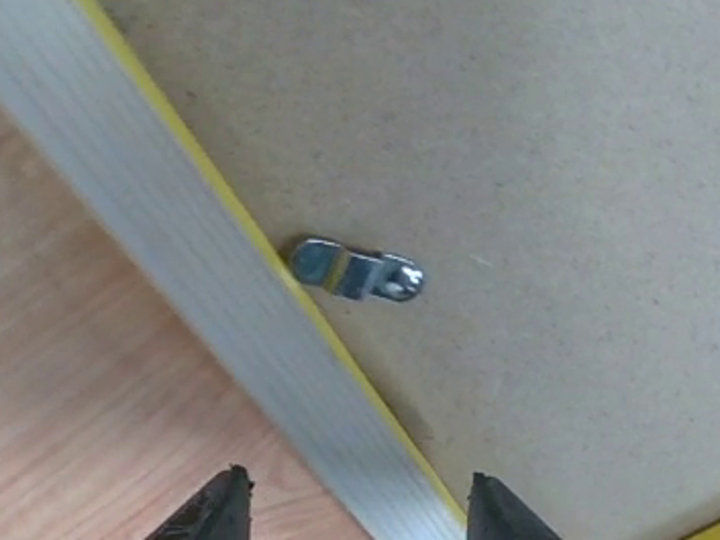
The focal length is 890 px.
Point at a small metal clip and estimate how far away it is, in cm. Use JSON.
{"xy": [351, 274], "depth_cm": 14.2}
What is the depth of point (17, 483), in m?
0.16
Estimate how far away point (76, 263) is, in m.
0.14
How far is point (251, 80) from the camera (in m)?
0.12
